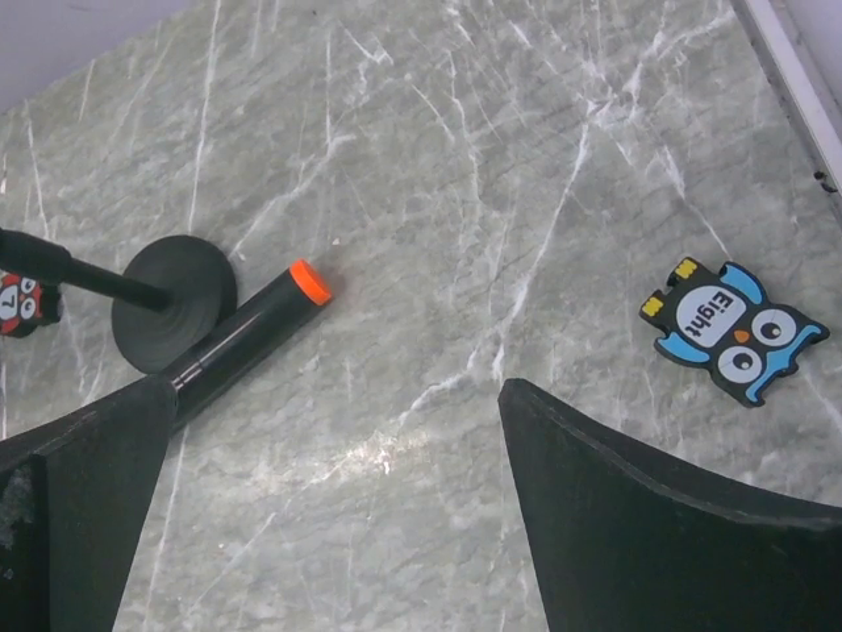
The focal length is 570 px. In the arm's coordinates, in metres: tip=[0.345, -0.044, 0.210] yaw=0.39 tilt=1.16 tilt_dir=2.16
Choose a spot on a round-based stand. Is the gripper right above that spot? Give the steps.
Round-based stand: at (183, 266)
Going straight down, the gripper lands at: (491, 424)
Error right in the picture ≈ -0.215 m
Error up in the picture ≈ 0.118 m
Picture right, in the arm's axes = (cos(yaw), sin(yaw)) = (cos(0.39), sin(0.39)) = (0.925, 0.380)
Picture up, in the arm's axes = (-sin(yaw), cos(yaw)) = (-0.380, 0.925)
Move = error right × picture right + error up × picture up = -0.215 × (0.925, 0.380) + 0.118 × (-0.380, 0.925) = (-0.244, 0.027) m
Target = tip + move = (0.345, -0.044) + (-0.244, 0.027) = (0.101, -0.017) m
Length of the move = √((-0.244)² + 0.027²) = 0.245 m
Lined up (within 0.02 m)? 0.245 ≥ 0.02, so no
